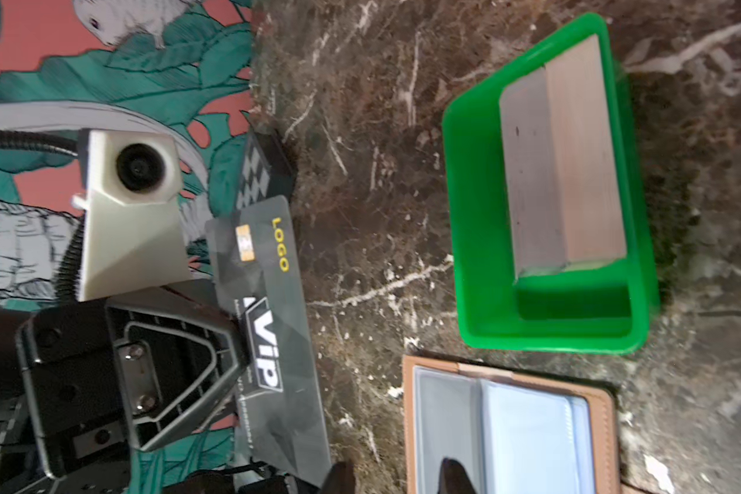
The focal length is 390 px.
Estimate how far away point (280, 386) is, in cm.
13.0
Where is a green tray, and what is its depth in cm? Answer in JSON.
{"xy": [581, 310], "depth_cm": 20.3}
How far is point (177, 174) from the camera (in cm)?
19.3
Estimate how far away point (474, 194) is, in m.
0.231
